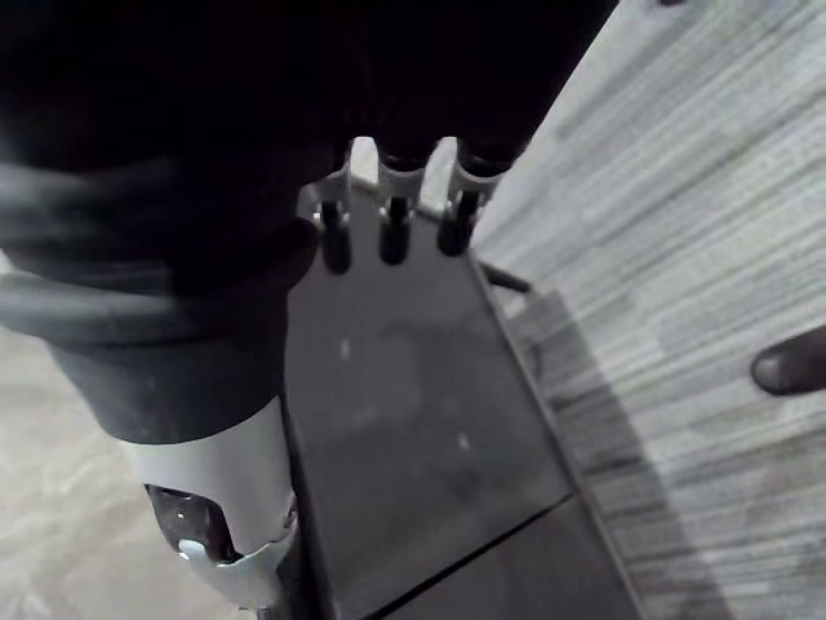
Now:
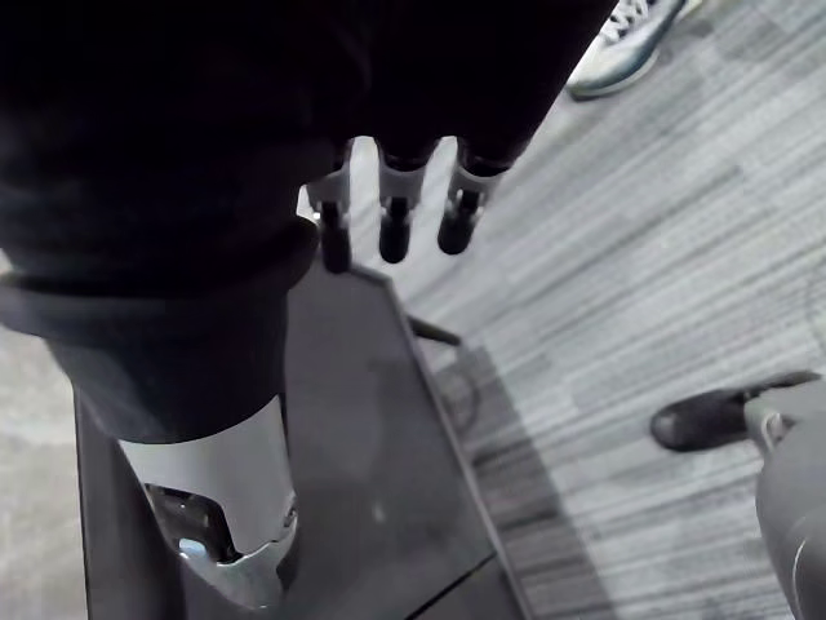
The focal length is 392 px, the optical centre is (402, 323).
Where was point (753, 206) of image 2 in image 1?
out of view
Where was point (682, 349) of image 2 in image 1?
[791, 280]
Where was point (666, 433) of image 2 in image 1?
[769, 375]
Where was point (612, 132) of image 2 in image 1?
[708, 36]
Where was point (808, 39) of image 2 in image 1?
out of view
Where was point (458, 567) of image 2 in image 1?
[538, 499]
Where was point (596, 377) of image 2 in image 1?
[686, 316]
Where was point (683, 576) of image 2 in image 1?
[779, 521]
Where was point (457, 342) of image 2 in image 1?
[527, 289]
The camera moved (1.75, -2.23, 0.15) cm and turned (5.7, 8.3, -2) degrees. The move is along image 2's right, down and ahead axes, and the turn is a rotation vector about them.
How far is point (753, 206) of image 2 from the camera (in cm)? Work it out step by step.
Same point in image 1: out of view, so can't triangulate
Estimated depth ≈ 51.5 cm
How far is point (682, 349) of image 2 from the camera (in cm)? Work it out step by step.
Same point in image 1: (791, 280)
Lens distortion: small
Without the rotation = (791, 280) rotated by (-5.7, -8.3, 2) degrees = (691, 333)
Parallax in y = 333 − 349 = -16 px
Pixels from centre = 333 − 323 = 10 px
Depth = (focal length × move down − pixels from centre × move ahead) ÷ parallax = (392 × (-2.23) − 10 × 0.15) ÷ (-16) = (-874.16 − 1.5) ÷ (-16) = -875.66 ÷ (-16) = 54.7 cm
